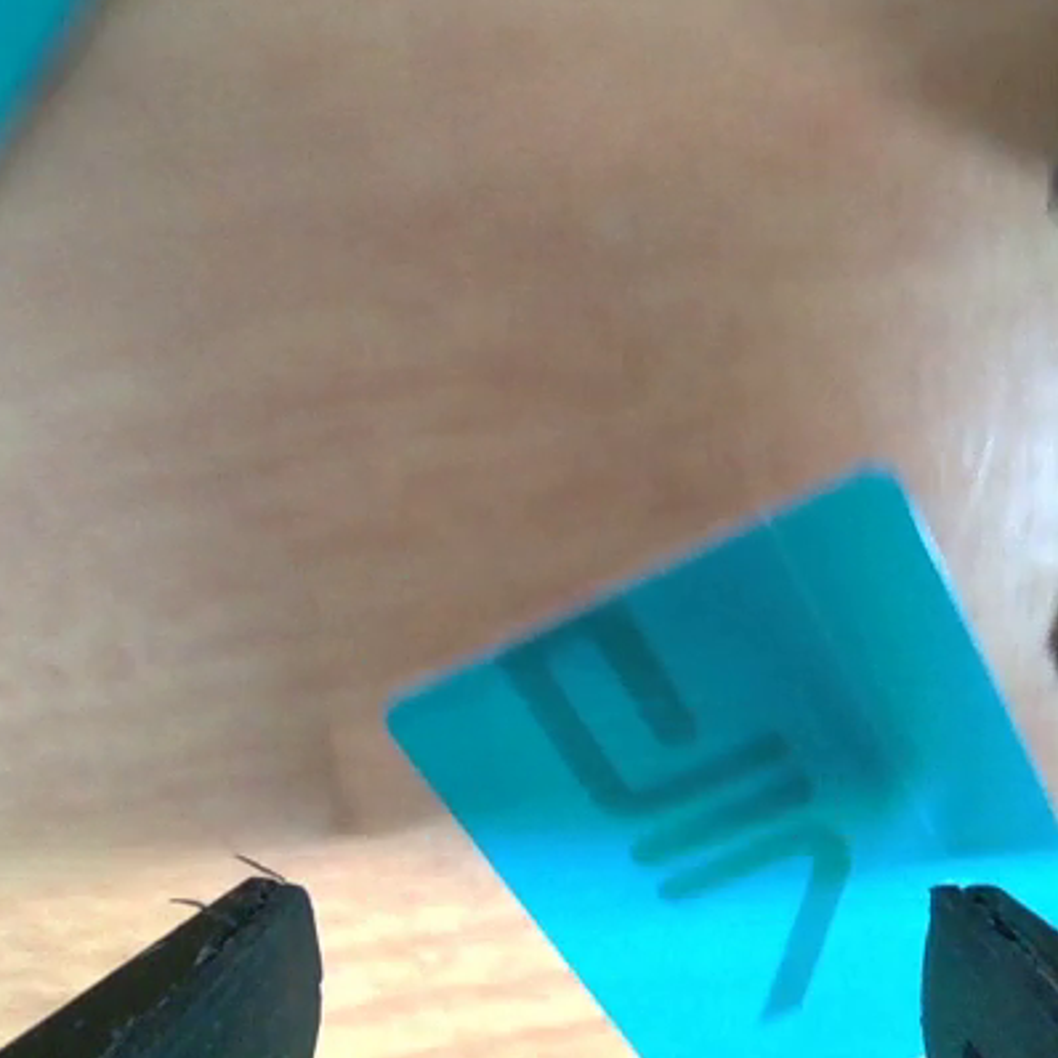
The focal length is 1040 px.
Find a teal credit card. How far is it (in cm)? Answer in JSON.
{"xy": [724, 772], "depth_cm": 10.4}
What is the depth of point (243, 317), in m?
0.085
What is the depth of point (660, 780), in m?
0.104
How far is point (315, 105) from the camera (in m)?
0.078
